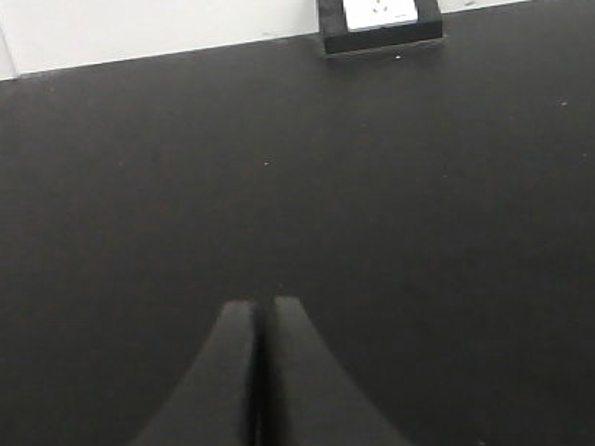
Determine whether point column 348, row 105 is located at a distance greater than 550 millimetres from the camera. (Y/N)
Y
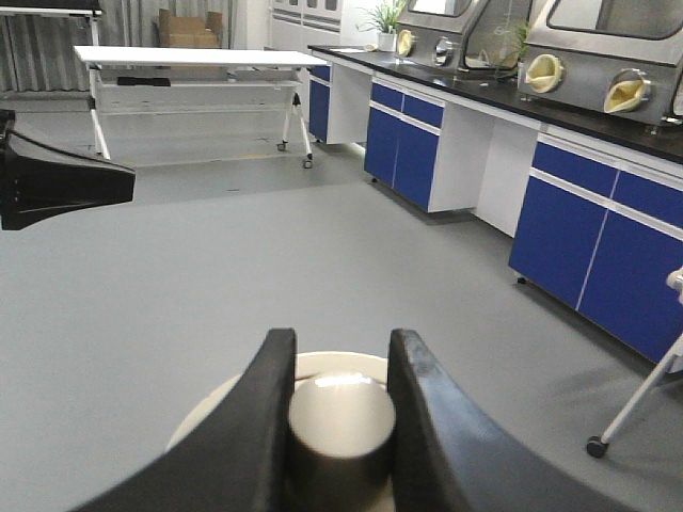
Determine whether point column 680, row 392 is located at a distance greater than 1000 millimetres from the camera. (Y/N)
Y
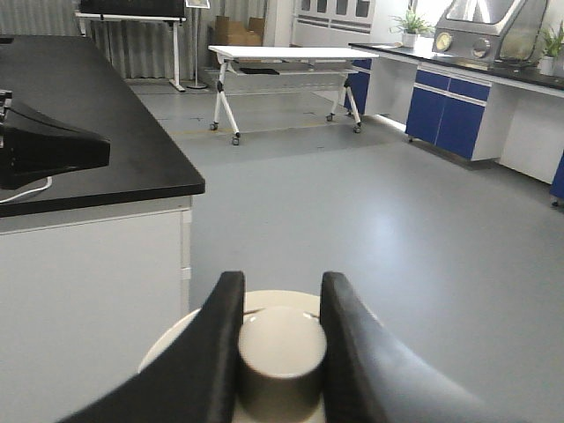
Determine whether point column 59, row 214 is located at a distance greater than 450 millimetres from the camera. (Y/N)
Y
